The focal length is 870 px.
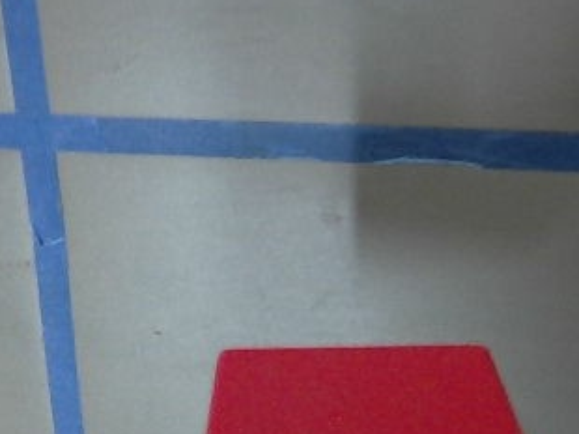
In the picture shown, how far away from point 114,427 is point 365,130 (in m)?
0.123

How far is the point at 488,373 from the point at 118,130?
0.126 m

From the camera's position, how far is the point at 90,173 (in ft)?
0.787

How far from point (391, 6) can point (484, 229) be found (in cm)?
6.1

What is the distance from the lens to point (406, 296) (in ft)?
0.772

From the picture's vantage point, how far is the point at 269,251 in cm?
23.8

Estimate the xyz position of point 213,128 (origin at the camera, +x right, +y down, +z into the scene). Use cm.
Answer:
(-2.0, -2.3, 22.9)

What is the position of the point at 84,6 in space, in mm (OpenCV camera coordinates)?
(-52, -54, 224)

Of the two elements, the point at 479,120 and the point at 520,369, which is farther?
the point at 520,369

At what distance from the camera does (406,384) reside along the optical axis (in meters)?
0.149

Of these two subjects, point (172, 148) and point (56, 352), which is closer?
point (172, 148)

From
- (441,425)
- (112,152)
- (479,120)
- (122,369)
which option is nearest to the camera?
(441,425)

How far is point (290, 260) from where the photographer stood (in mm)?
238

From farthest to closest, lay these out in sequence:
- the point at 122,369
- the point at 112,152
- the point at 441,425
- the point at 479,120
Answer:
the point at 122,369 > the point at 112,152 > the point at 479,120 > the point at 441,425

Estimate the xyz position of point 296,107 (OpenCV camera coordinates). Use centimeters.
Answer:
(0.2, -2.8, 22.3)

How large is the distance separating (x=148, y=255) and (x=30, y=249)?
0.036 metres

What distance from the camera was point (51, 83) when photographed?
0.233 m

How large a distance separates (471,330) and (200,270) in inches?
3.03

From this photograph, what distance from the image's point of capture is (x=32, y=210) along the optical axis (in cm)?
24.7

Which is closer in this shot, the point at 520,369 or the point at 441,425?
the point at 441,425

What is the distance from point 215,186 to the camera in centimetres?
23.5

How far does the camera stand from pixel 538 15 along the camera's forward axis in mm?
206

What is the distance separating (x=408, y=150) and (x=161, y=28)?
0.230 feet
